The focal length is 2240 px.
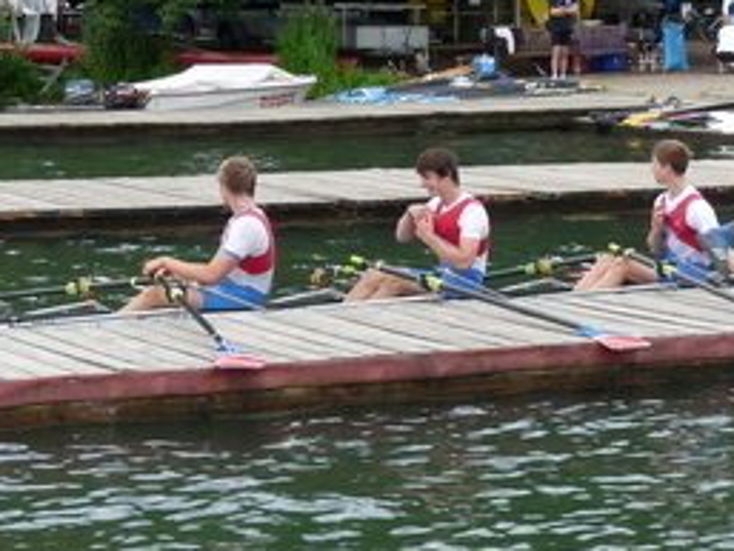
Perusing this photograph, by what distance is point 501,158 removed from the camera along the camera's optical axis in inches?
1241

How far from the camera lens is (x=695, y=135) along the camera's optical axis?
33.0 m

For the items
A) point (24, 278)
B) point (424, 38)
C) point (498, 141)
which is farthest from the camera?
point (424, 38)

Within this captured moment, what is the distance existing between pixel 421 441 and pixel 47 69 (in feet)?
117

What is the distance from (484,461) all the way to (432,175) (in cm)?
287

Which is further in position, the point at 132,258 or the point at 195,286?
the point at 132,258

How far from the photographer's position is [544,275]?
17195 mm

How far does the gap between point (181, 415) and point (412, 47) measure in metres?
33.9

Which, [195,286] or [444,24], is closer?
[195,286]

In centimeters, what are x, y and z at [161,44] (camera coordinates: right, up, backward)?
(-414, 467, -4619)

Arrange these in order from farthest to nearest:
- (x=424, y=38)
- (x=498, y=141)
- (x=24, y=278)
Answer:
(x=424, y=38) > (x=498, y=141) > (x=24, y=278)

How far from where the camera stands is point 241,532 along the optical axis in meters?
11.1

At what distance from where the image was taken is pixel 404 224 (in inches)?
588

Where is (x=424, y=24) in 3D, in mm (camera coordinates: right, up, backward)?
(1299, 5649, -50930)

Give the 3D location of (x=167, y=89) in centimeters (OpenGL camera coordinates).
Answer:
(-325, 302, -3718)

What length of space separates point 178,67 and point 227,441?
107 ft

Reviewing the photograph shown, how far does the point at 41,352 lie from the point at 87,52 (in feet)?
108

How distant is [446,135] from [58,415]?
22357 millimetres

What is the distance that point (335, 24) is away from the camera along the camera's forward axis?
44974 mm

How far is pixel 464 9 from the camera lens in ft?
168

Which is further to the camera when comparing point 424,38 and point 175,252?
point 424,38

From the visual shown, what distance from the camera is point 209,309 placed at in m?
15.6

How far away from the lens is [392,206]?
2367 cm
